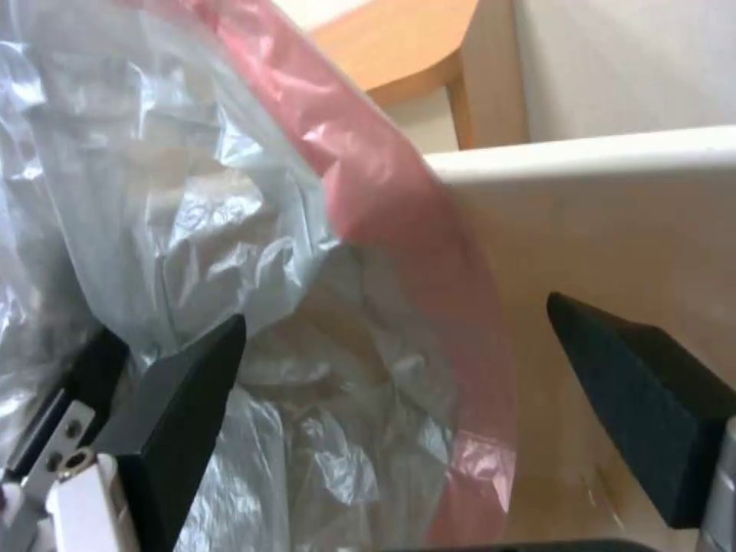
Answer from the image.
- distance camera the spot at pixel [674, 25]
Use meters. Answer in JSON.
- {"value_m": 0.473}
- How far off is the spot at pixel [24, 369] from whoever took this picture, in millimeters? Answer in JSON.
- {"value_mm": 144}
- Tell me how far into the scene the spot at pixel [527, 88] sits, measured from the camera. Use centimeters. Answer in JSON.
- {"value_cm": 57.0}
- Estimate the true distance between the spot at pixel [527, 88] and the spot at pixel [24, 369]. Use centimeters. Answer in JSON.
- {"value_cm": 61.9}
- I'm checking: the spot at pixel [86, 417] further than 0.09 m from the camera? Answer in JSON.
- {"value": true}
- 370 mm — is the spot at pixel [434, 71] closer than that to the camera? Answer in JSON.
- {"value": true}
